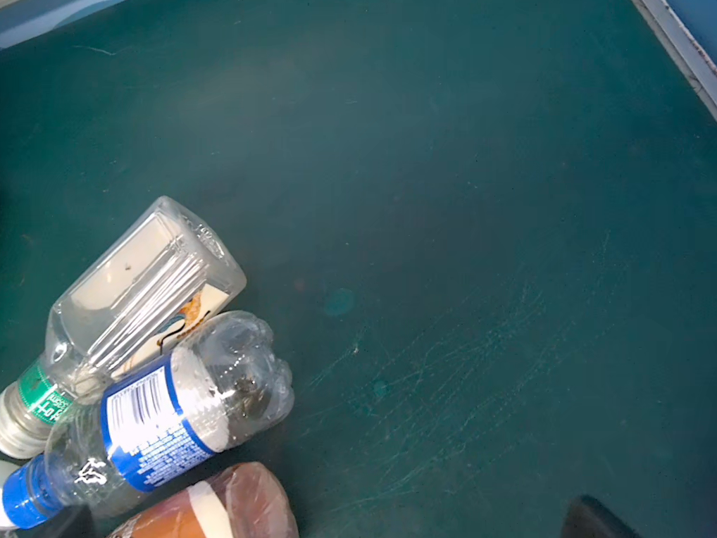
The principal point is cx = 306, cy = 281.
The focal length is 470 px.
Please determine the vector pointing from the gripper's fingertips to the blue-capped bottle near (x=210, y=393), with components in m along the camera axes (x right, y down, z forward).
(-0.049, 0.011, 0.130)
